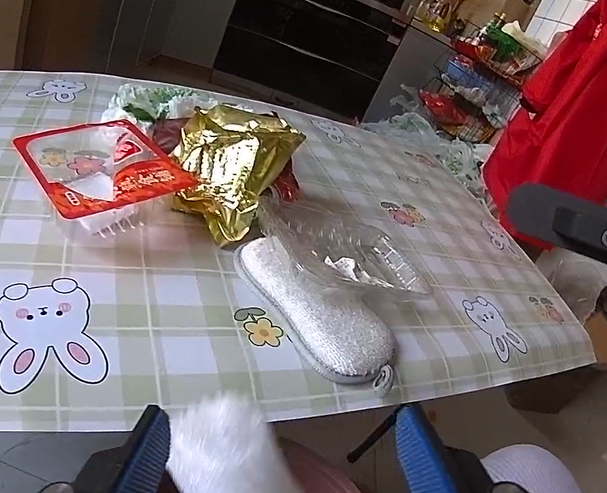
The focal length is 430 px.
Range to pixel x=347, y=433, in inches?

34

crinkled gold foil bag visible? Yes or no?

yes

